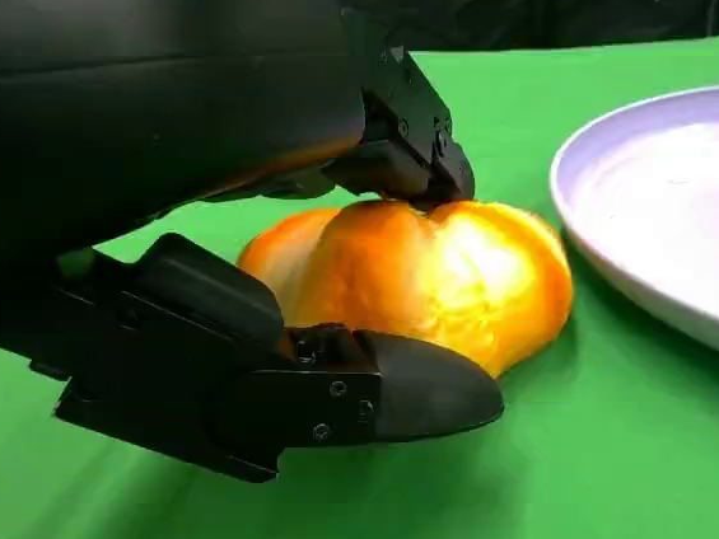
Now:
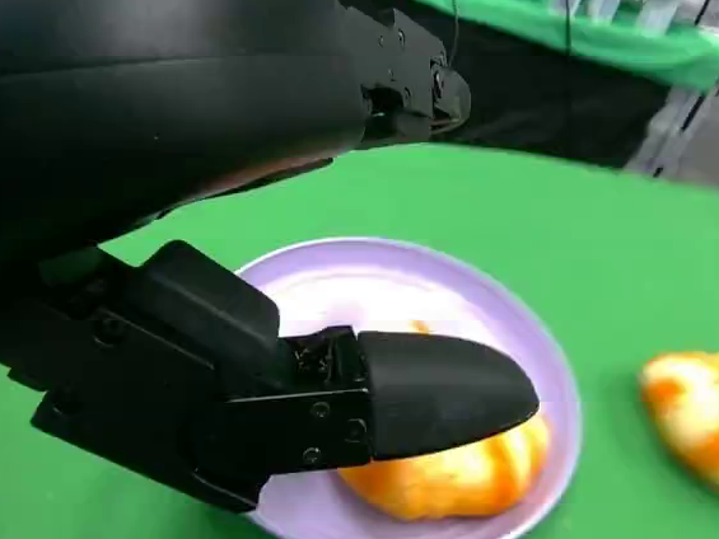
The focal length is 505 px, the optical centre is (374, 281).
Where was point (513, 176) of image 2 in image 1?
out of view
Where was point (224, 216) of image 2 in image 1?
[514, 121]
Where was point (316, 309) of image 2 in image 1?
[679, 170]
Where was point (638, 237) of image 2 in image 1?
out of view
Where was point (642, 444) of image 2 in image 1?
out of view
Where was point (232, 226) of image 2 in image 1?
[527, 126]
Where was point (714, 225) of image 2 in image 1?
out of view
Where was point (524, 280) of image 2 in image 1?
out of view
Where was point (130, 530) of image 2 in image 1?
[535, 380]
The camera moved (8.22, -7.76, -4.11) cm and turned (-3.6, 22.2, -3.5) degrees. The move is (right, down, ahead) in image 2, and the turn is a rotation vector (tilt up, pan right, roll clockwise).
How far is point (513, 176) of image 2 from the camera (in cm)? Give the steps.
Same point in image 1: out of view, so can't triangulate
Estimated depth ≈ 51.4 cm
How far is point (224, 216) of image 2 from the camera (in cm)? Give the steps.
Same point in image 1: (514, 121)
Lens distortion: small
Corrected for the turn = (514, 121) rotated by (3.6, -22.2, 3.5) degrees = (326, 94)
Disparity in y = 94 - 216 = -122 px
Pixels from centre = 94 - 281 = -187 px
Depth = (focal length * move down - pixels from centre * move ahead) / disparity = (505 * (-7.76) - (-187) * (-4.11)) / (-122) = (-3918.8 - 768.57) / (-122) = -4687.37 / (-122) = 38.4 cm
